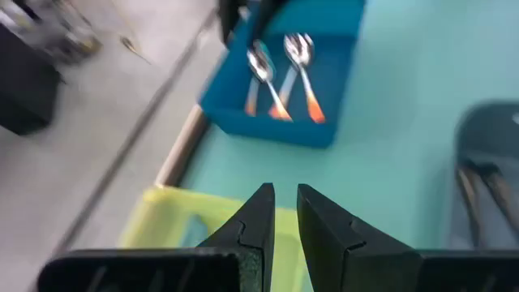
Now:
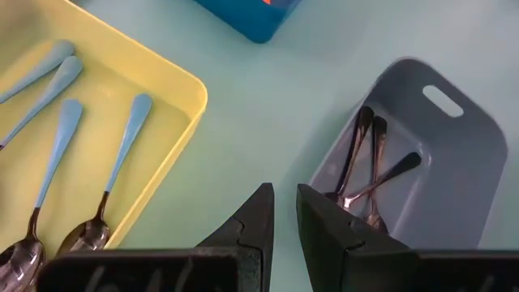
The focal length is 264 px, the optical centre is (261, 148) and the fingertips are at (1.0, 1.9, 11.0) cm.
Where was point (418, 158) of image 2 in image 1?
out of view
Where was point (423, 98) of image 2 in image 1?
[515, 125]
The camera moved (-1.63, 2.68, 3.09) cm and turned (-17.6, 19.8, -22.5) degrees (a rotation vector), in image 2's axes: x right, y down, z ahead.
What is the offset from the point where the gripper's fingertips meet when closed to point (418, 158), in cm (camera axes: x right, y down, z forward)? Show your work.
Match in image 1: out of view, so can't triangulate
Depth ≈ 30.7 cm
Right of the camera = (x - centre x) · depth / focal length = (418 - 261) · 30.7 / 264 = 18.3 cm
Down from the camera = (y - centre y) · depth / focal length = (158 - 148) · 30.7 / 264 = 1.2 cm
Offset = (right, down, depth) - fingertips = (18.3, 1.2, 30.7) - (1.0, 1.9, 11.0) = (17.3, -0.7, 19.7) cm
Would the fingertips close on that exact spot? no
